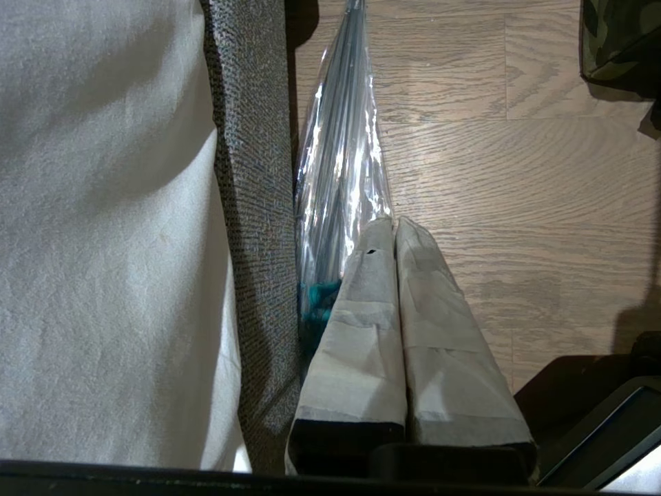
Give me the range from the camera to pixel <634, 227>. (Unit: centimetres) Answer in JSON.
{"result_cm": 53.0}

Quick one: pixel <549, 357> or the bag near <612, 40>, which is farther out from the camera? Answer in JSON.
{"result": "pixel <549, 357>"}

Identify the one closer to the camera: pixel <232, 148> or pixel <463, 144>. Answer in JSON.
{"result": "pixel <232, 148>"}

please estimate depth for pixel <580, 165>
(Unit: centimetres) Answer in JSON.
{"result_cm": 53.4}

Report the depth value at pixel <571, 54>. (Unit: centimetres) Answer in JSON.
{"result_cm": 53.1}

